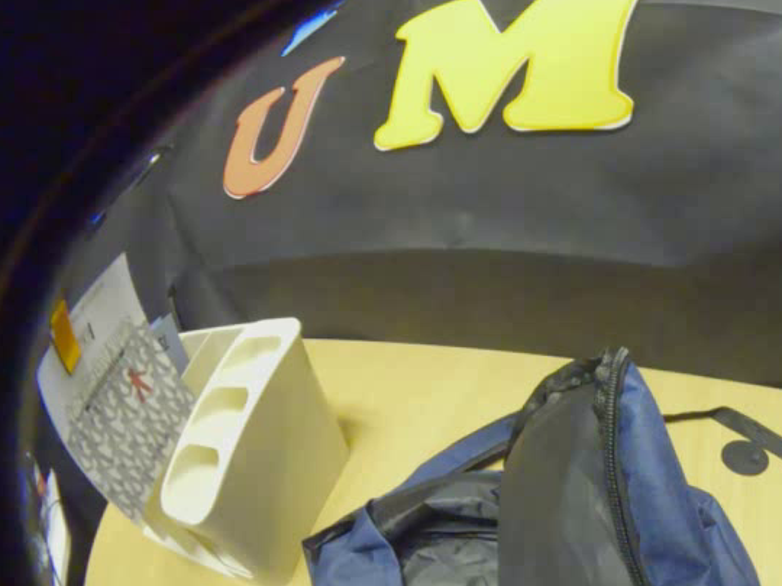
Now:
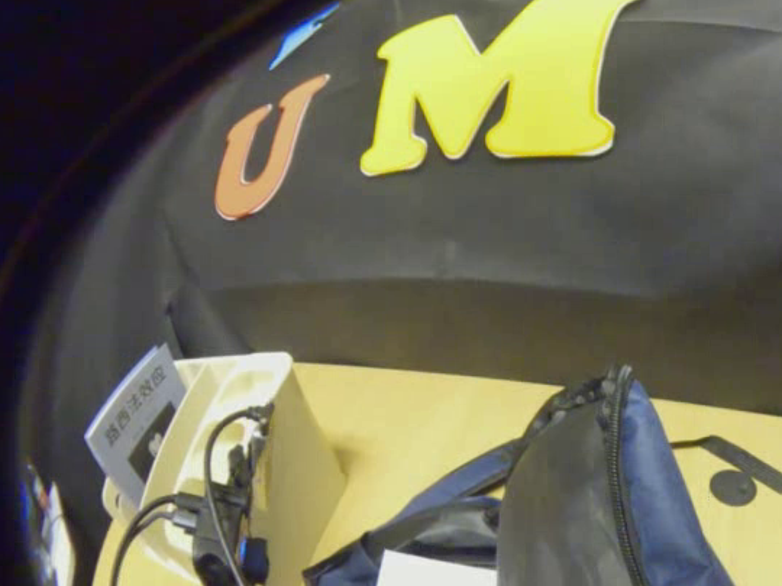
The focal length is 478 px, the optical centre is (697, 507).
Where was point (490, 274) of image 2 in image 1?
[503, 244]
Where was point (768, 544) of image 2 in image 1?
[780, 517]
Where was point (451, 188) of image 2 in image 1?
[466, 162]
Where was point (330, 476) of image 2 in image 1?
[334, 447]
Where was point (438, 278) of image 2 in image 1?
[449, 249]
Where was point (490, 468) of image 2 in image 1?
[497, 437]
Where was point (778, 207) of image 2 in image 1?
out of view
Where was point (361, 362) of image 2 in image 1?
[367, 337]
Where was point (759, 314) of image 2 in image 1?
[773, 286]
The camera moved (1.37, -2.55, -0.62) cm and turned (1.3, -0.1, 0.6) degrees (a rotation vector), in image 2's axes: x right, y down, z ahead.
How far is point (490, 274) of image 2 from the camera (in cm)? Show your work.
In image 1: (503, 244)
Lens distortion: too large to triangulate
Depth by eye ~ 45.6 cm
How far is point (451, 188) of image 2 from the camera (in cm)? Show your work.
In image 1: (466, 162)
Lens distortion: too large to triangulate
Depth by eye ~ 37.1 cm
